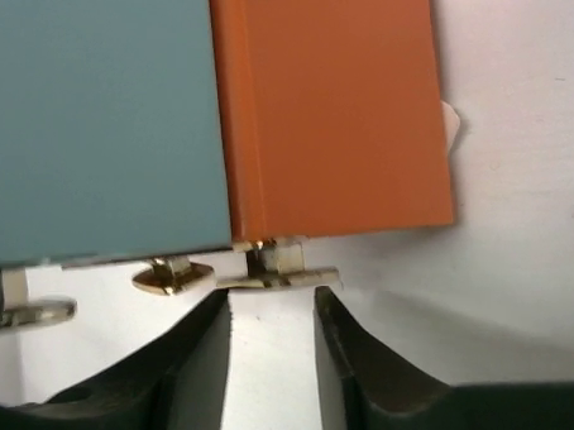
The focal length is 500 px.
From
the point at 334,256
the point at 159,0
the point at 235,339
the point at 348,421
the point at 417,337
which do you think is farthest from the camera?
the point at 235,339

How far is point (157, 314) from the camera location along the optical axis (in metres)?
0.324

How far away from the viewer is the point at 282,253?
0.459 feet

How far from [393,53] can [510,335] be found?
0.266 ft

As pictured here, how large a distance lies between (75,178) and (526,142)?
108mm

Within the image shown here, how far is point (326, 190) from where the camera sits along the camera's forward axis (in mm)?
109

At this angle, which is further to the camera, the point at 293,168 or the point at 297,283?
the point at 297,283

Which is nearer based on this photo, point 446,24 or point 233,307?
point 446,24

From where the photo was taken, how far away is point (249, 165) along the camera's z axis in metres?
0.097

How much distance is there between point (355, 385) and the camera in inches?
3.00

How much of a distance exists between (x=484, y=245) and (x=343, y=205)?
0.170ft

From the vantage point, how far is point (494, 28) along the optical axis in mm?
134

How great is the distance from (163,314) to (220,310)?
0.205 metres

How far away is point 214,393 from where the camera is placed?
111mm

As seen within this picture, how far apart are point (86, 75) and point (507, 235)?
0.109m

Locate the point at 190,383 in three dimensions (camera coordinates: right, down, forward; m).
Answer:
(-0.017, 0.030, 0.088)

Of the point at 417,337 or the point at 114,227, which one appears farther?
the point at 417,337

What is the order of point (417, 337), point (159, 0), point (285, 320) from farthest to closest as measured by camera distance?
point (285, 320) → point (417, 337) → point (159, 0)

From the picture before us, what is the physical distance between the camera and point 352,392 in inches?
2.86

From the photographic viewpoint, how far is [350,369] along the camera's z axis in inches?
3.32

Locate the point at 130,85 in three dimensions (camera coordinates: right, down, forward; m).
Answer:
(-0.026, -0.022, 0.085)

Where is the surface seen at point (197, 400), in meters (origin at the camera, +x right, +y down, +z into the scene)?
(-0.017, 0.035, 0.093)

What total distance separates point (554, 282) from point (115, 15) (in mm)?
115
